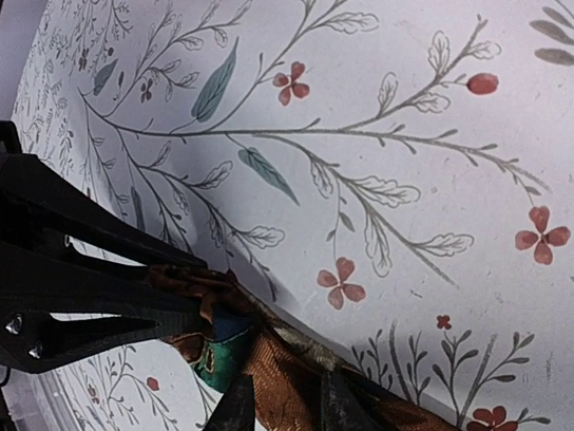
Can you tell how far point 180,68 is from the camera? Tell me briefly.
The depth at point 180,68 is 0.142 m.
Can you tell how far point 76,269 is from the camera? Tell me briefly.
The depth at point 76,269 is 0.091 m.
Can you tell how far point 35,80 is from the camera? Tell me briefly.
The depth at point 35,80 is 0.304 m.
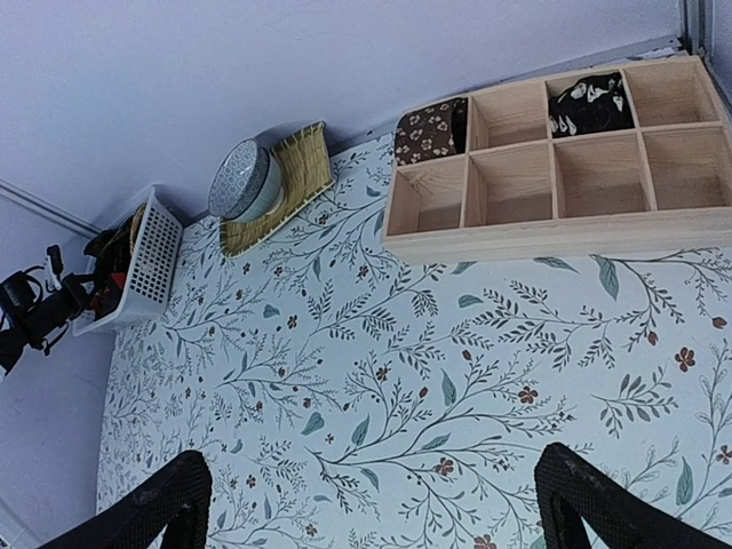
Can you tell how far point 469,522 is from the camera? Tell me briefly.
The depth at point 469,522 is 0.261 m.
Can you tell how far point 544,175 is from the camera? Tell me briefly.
The depth at point 544,175 is 0.309 m.
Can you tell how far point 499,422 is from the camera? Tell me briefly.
The depth at point 499,422 is 0.281 m.
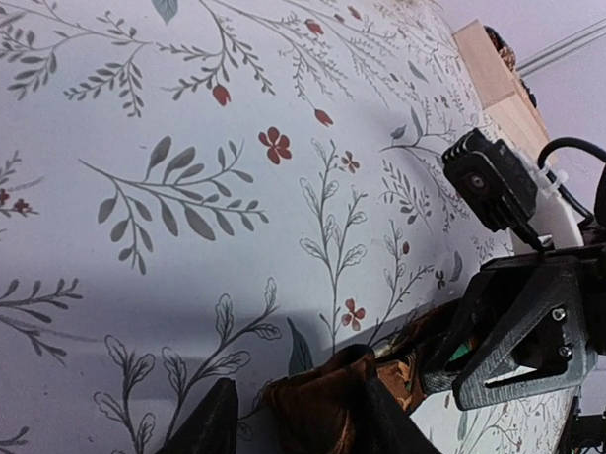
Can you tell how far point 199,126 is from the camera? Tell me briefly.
The depth at point 199,126 is 0.117 m.
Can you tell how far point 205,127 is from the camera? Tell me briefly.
The depth at point 205,127 is 0.118 m.
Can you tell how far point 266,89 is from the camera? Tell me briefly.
The depth at point 266,89 is 0.144 m.
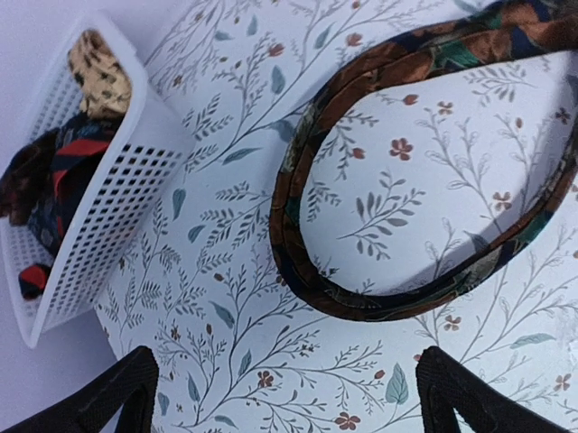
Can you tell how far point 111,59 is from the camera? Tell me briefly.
The depth at point 111,59 is 0.232 m.
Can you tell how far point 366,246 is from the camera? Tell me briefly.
The depth at point 366,246 is 0.207 m.
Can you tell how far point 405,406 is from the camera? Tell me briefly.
The depth at point 405,406 is 0.179 m.
